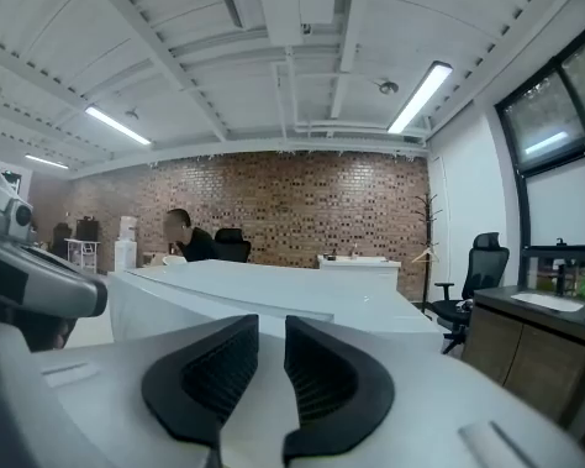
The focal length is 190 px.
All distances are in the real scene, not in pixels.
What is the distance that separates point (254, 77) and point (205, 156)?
182.9cm

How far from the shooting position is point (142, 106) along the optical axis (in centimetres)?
198.1

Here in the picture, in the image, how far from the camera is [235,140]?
2.994 m

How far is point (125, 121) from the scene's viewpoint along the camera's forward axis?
86.25 inches

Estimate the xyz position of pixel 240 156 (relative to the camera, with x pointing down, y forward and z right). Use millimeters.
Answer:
(-1356, 2999, -895)

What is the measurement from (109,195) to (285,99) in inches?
172.86

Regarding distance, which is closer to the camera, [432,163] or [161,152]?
[432,163]

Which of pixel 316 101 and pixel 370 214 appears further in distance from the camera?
pixel 370 214

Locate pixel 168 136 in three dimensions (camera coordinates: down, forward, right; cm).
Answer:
(-191.1, 289.9, -237.6)

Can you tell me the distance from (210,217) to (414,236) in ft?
11.105

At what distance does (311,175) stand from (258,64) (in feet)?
5.704

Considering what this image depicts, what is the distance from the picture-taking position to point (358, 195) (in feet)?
9.365

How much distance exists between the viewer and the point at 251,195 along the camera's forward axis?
2950 mm

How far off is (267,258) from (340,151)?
2124 mm

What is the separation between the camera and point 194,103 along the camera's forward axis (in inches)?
76.39

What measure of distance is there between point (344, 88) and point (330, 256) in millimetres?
2117

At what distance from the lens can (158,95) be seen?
6.085ft

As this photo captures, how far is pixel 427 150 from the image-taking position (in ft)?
8.708

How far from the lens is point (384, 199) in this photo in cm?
283.0

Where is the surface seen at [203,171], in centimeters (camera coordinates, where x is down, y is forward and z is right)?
(-114.1, 301.8, -159.7)
